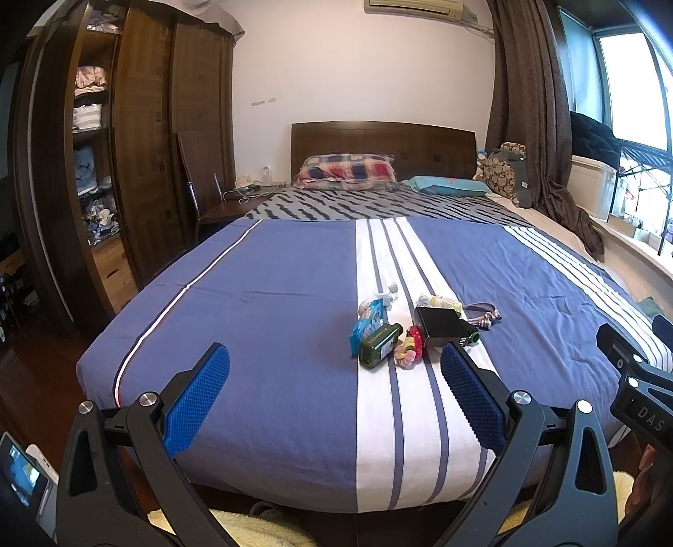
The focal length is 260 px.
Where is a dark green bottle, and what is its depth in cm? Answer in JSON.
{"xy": [380, 346], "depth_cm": 33.3}
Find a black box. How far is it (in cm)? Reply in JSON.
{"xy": [439, 325], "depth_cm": 34.9}
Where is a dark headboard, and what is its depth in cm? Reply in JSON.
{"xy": [382, 141], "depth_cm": 176.0}
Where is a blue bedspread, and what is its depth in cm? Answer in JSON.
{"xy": [268, 304], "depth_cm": 48.8}
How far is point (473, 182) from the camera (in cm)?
152.0
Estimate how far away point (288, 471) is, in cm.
21.9
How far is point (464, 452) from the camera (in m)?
0.22
